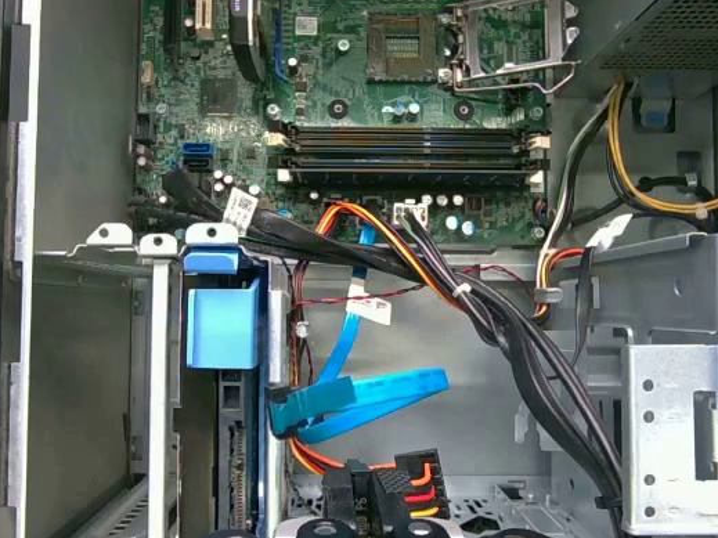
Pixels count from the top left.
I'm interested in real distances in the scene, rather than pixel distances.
Q: distance the spot at 372,72 and the spot at 197,408
Answer in a sentence.
A: The distance is about 23.0 cm.
Q: The spot at 448,206 is less than 50 cm from camera, true?
A: yes
Q: How much more distant from the viewpoint is the spot at 642,39 than the spot at 197,408? Tell me briefly.
A: 9.5 cm.
Q: Of the spot at 4,304 and the spot at 112,338, which lies nearer to the camera? Answer in a sentence.
A: It looks like the spot at 4,304 is nearer.
Q: The spot at 144,121: more than 10 cm from the lens or not?
A: yes
Q: I want to know how far the spot at 4,304 is from the spot at 642,39. Answer in a sentence.
A: It comes to 29.8 cm.
Q: How far away does the spot at 372,72 sit from the point where this was shot? Answer in a sentence.
A: Its depth is about 33.0 cm.
